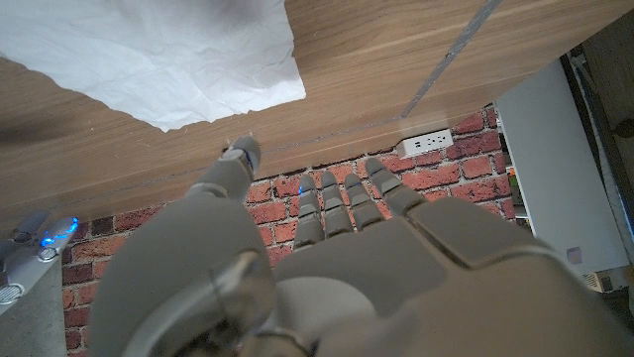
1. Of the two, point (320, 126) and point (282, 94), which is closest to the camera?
Point (282, 94).
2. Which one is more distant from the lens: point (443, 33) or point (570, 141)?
Point (570, 141).
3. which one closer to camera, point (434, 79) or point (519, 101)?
Point (434, 79).
